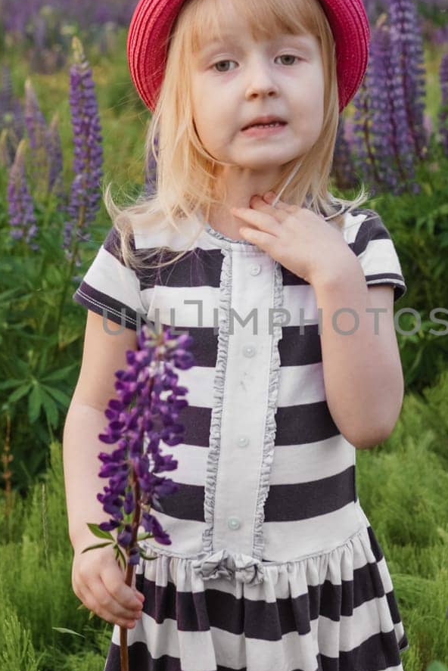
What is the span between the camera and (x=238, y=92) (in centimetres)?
178

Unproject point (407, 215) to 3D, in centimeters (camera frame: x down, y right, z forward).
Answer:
(-46, 71, 424)

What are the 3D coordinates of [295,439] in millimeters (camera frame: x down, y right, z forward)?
(172, 118, 1833)

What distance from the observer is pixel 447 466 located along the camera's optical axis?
359 cm

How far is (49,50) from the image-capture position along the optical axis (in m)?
11.4

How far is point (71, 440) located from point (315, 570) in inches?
18.6

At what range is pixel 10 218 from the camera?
155 inches

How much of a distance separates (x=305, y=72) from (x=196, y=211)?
1.02ft

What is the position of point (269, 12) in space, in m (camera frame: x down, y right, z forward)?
(-0.53, 0.08, 1.81)

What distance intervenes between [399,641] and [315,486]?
35cm

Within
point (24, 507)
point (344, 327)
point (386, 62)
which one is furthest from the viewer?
point (386, 62)

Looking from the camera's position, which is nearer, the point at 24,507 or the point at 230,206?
the point at 230,206

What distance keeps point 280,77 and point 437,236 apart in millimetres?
2639

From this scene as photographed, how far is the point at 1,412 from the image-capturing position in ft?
11.9

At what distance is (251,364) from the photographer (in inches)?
72.3

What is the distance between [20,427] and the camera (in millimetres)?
3689

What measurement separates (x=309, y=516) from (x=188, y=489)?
20 cm

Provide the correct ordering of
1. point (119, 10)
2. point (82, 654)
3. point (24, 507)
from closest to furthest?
point (82, 654) → point (24, 507) → point (119, 10)

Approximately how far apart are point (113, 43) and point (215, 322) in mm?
10269

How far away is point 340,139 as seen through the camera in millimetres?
4595

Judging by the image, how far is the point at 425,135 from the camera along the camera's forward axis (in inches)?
182

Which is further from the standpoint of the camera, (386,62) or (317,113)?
(386,62)
